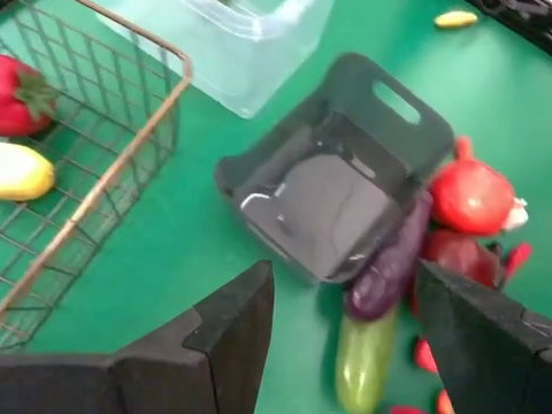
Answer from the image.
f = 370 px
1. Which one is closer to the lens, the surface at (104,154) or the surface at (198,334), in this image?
The surface at (198,334).
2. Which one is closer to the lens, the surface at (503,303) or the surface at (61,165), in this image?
The surface at (503,303).
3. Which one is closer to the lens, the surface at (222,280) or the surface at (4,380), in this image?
The surface at (4,380).
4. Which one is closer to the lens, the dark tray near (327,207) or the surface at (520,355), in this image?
The surface at (520,355).
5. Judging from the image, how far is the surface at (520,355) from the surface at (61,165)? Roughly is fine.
Approximately 40 centimeters.
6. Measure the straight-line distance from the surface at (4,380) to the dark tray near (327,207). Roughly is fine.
Approximately 35 centimeters.
